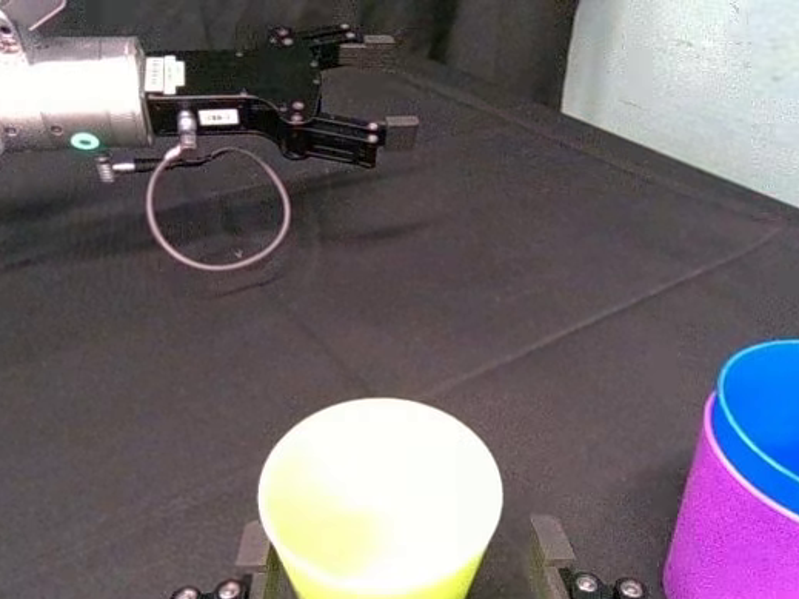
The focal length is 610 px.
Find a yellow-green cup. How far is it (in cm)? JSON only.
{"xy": [379, 493], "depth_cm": 18.2}
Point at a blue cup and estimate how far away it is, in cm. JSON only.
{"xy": [782, 391], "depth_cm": 18.7}
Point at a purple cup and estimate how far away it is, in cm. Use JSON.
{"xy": [755, 576], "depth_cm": 16.6}
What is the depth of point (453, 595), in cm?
15.9
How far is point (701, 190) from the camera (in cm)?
44.8
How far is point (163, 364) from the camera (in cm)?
33.2
